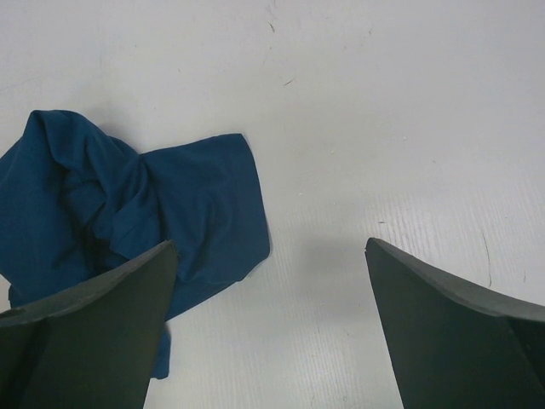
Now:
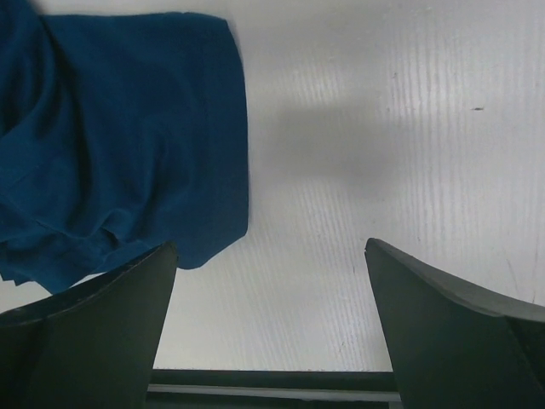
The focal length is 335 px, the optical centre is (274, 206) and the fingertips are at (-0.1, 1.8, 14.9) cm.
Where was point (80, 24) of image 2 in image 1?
[161, 153]
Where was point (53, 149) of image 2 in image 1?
[147, 212]
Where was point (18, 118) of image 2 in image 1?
[124, 203]
